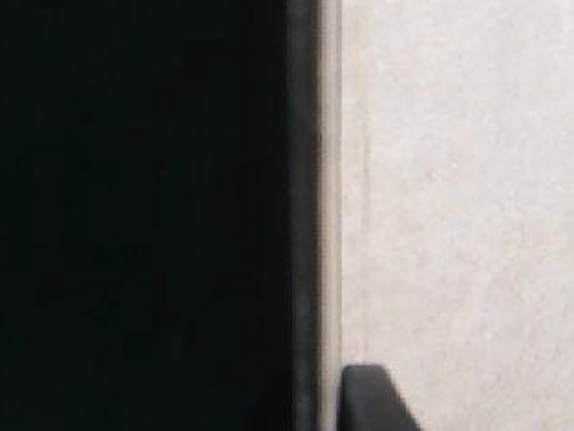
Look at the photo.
[INFO] pixel column 450, row 371 camera depth: 7.7 in.
[INFO] pixel column 117, row 265 depth value: 5.7 in.
[INFO] less depth (pixel column 143, row 172 vs pixel column 567, row 92): Pixel column 143, row 172.
[INFO] distance camera to pixel column 549, row 55: 7.1 in.
[INFO] depth at pixel column 63, row 225: 5.5 in.
